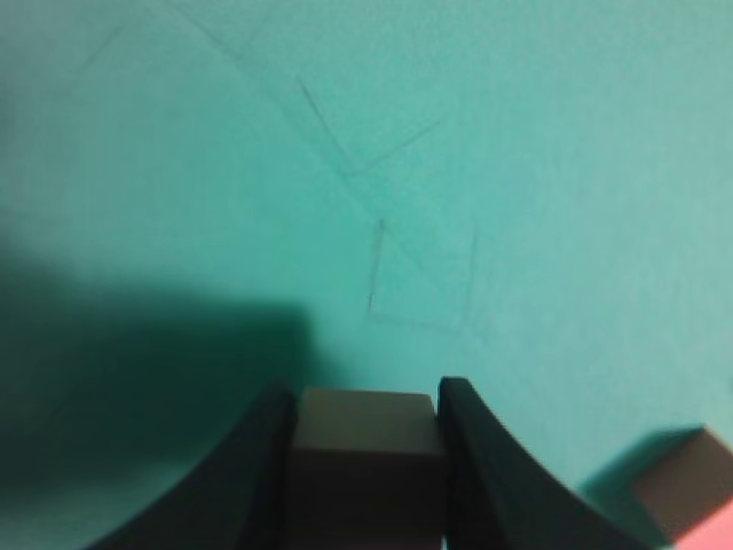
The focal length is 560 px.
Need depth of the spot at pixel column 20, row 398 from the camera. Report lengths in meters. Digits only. 0.183
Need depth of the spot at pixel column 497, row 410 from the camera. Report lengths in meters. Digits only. 0.182
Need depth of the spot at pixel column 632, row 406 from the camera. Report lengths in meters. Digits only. 0.180
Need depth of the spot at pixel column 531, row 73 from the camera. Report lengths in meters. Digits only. 0.167
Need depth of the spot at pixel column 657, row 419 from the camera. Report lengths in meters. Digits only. 0.181
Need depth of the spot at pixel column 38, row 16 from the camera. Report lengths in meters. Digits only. 0.170
